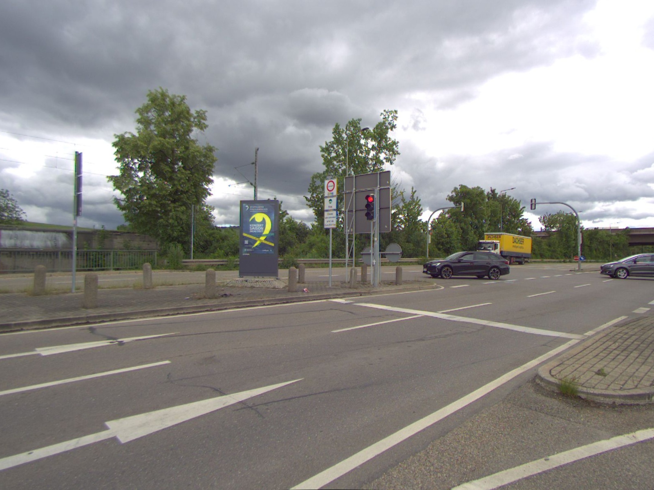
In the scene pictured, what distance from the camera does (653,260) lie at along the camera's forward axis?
2501 cm

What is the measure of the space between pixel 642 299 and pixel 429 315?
9.27 metres

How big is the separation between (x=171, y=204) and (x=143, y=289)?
13.5m

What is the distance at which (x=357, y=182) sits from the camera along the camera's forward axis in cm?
1676

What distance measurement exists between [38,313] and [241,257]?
7353mm

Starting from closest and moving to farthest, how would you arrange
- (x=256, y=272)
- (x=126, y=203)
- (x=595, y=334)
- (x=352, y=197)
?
1. (x=595, y=334)
2. (x=256, y=272)
3. (x=352, y=197)
4. (x=126, y=203)

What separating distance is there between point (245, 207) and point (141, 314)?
6677mm

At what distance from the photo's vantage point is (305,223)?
2256 inches

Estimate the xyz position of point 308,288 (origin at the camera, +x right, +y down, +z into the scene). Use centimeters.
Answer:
(-56, 128, 1229)

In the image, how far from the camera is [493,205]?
58287 mm

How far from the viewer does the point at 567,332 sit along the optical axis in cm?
720

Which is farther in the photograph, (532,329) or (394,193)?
(394,193)

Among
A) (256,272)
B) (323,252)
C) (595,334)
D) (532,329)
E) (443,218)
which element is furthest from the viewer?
(443,218)

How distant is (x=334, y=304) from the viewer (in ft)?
33.2

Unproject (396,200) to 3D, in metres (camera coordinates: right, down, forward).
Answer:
(7.89, -4.86, 45.58)

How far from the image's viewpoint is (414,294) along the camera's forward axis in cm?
1270

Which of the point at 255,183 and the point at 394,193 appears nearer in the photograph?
the point at 255,183

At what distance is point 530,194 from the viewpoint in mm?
39186

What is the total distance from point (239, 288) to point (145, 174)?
1575 cm

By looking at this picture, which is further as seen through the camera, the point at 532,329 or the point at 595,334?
the point at 532,329

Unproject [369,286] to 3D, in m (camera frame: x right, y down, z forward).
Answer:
(1.43, 1.35, 13.60)

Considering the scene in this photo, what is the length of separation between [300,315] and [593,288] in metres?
13.5

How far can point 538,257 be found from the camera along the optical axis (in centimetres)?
7433
